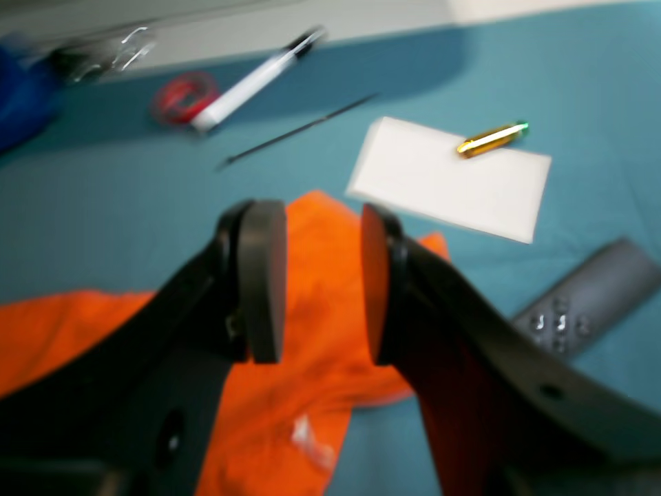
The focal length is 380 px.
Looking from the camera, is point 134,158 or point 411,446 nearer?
point 411,446

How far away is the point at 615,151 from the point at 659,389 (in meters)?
0.17

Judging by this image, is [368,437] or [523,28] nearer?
[368,437]

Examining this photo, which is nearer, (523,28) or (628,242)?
(628,242)

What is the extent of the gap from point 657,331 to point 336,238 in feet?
0.72

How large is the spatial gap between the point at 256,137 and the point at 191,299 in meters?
0.27

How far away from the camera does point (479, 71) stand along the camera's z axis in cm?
33.0

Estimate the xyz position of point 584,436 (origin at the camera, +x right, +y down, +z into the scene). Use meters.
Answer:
(0.030, 0.022, 0.045)

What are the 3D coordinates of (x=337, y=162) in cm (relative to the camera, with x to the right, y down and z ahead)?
(0.6, -6.9, 30.7)

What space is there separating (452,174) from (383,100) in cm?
9.1

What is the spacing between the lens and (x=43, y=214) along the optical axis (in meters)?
0.31

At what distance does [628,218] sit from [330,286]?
0.22 metres

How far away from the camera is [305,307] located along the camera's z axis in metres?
0.26

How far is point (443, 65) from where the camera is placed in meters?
0.34

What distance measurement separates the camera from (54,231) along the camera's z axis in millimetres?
301

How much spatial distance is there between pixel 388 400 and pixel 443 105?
0.24 m

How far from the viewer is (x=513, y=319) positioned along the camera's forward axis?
25.3cm

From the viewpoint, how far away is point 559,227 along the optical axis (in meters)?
0.28

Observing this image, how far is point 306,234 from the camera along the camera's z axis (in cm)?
28.5

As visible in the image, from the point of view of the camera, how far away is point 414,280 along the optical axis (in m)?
0.08

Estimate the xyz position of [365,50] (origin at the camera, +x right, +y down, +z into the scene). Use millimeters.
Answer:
(32, -182, 349)
